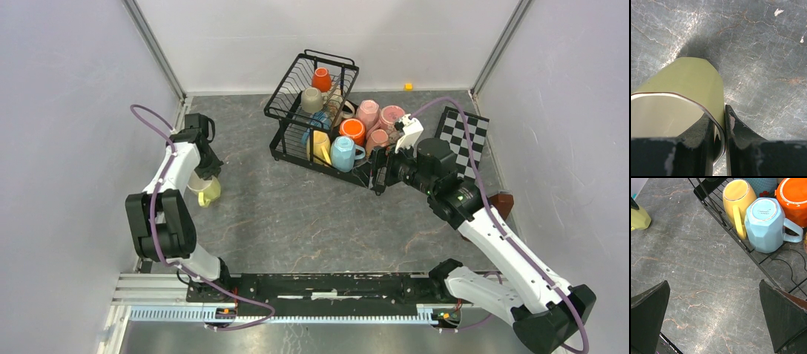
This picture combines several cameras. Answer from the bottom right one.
Q: Could you estimate how far the yellow-green cup at column 632, row 218 is from the camera?
A: 49.6 cm.
Q: Depth to the spot at pixel column 679, row 202, please.
A: 55.9 cm.
Q: What's the camera depth reading for the spot at pixel column 718, row 186?
A: 48.8 cm.
Q: Along the viewing direction, how far away is the spot at pixel column 795, row 310?
A: 8.3 cm.
Q: distance from camera to the spot at pixel column 722, row 232?
A: 46.3 cm.
Q: Need depth of the spot at pixel column 754, row 226 from the camera.
A: 28.9 cm.
Q: How far into the scene is the spot at pixel column 642, row 226, counting from the camera?
A: 54.6 cm.
Q: please estimate depth for the spot at pixel column 745, row 284
A: 39.7 cm.
